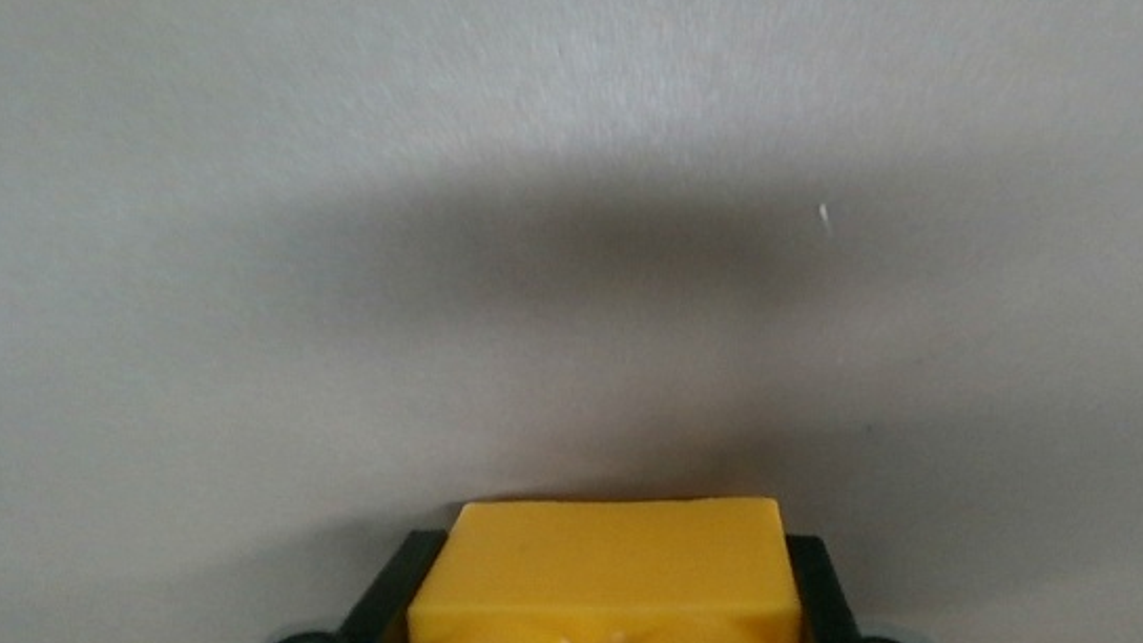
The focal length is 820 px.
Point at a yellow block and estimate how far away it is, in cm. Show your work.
Location: (583, 631)
Opposite edges: (410, 628), (799, 628)
Size in pixels = 799 - 410 = 389 px
Actual size: about 6.1 cm
Distance from the camera = focal length * actual size / size in pixels = 820 * 6.1 / 389 = 12.9 cm
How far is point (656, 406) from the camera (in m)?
0.162
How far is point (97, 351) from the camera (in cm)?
15.6
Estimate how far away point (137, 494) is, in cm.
16.0
